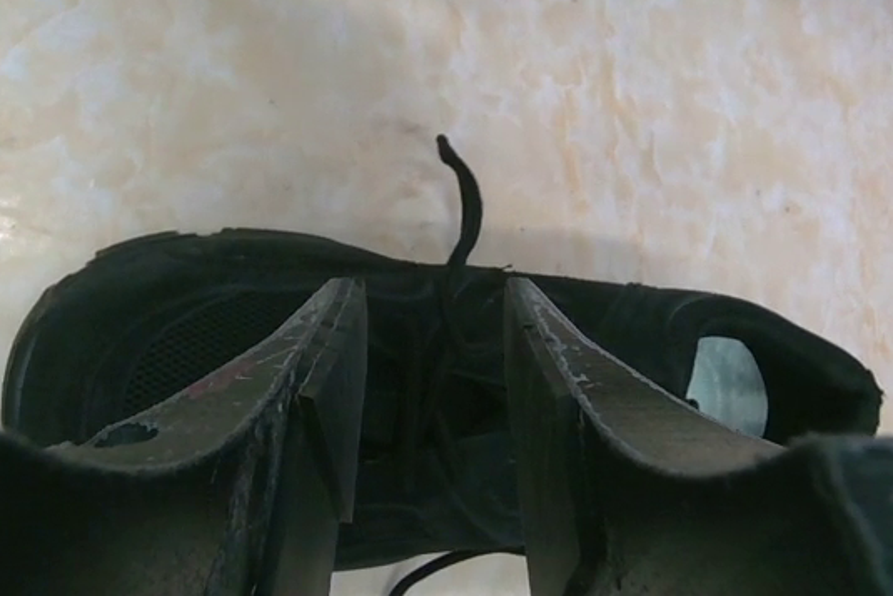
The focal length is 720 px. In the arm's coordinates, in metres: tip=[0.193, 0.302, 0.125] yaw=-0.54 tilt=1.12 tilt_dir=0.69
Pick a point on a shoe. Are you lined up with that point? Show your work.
Shoe: pixel (181, 296)
Spot straight below the gripper: (234, 300)
Error right in the image ≈ -0.034 m
Error up in the image ≈ 0.001 m
Image right, in the arm's axes = (cos(yaw), sin(yaw)) = (cos(-0.54), sin(-0.54)) = (0.858, -0.514)
Image up, in the arm's axes = (-sin(yaw), cos(yaw)) = (0.514, 0.858)
Move = error right × image right + error up × image up = -0.034 × (0.858, -0.514) + 0.001 × (0.514, 0.858) = (-0.029, 0.018) m
New position = tip + move = (0.193, 0.302) + (-0.029, 0.018) = (0.164, 0.320) m
Length of the move = √((-0.029)² + 0.018²) = 0.034 m
Lined up (within 0.02 m)? 0.034 ≥ 0.02, so no
